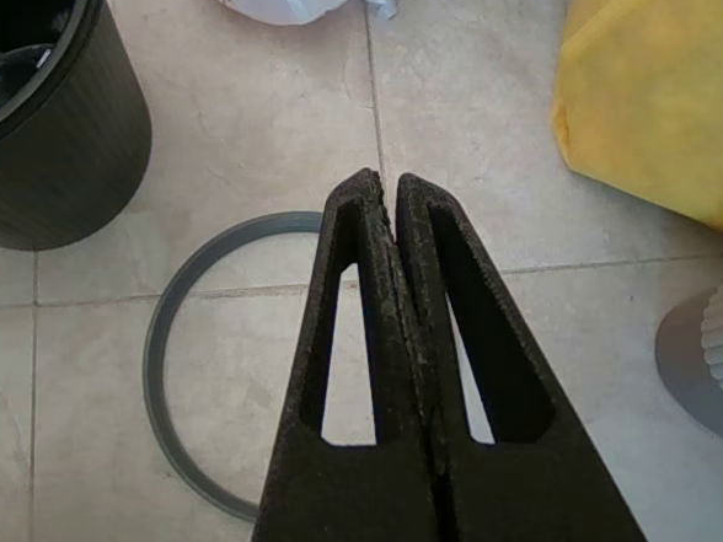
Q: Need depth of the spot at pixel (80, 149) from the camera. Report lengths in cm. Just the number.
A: 51.0
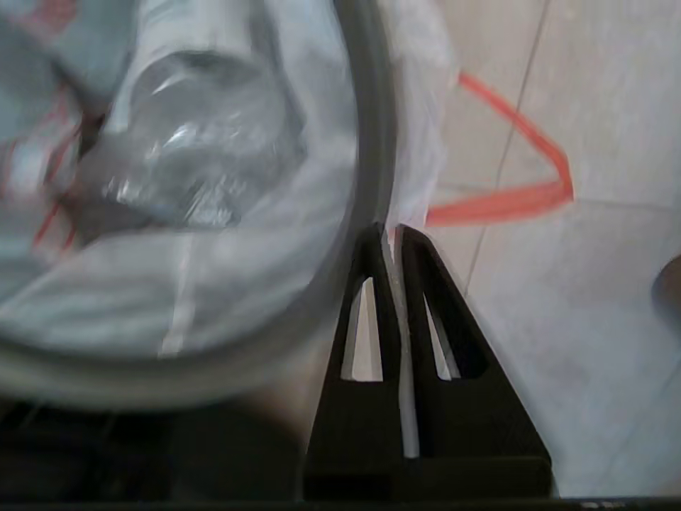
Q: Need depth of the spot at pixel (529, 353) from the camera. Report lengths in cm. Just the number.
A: 55.7
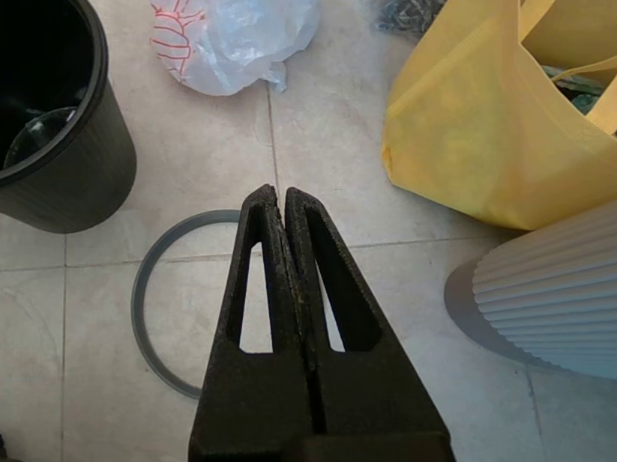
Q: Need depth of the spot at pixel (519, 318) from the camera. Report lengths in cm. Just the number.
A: 53.8
